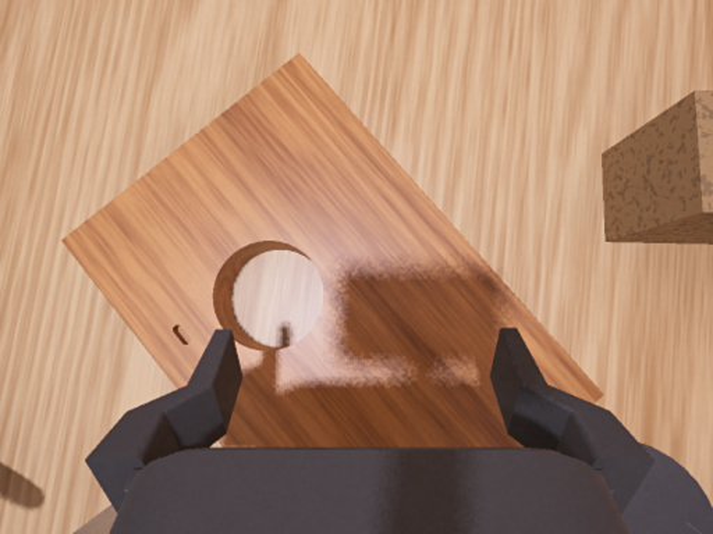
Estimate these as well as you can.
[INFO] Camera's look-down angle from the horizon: 83 degrees
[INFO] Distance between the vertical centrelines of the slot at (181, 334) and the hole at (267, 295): 4.3 centimetres
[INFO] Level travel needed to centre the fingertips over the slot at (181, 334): 8.4 centimetres
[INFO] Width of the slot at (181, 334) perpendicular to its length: 0.4 centimetres
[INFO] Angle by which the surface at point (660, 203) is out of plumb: 0 degrees
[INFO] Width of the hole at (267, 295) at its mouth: 5.1 centimetres
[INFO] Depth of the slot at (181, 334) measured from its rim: 0.6 centimetres
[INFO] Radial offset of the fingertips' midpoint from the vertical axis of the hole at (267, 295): 5.0 centimetres
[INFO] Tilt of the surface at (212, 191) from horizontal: 0 degrees
